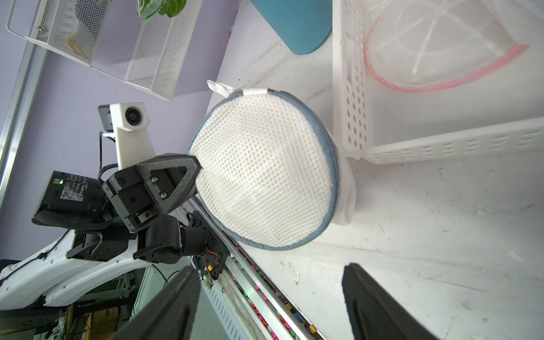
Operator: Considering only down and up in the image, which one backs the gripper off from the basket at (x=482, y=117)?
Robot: Down.
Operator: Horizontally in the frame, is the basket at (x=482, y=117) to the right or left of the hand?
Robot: Right.
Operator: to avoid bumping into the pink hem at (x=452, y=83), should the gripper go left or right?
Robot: Left.
